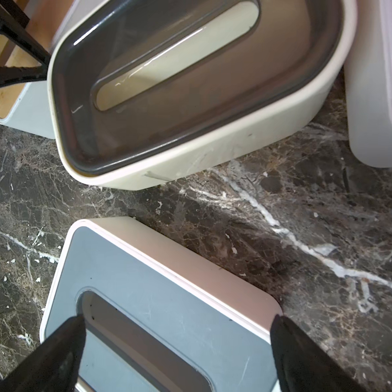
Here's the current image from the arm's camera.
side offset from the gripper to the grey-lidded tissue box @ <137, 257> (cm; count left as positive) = 2.8
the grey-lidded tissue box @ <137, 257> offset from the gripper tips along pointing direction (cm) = 6.1
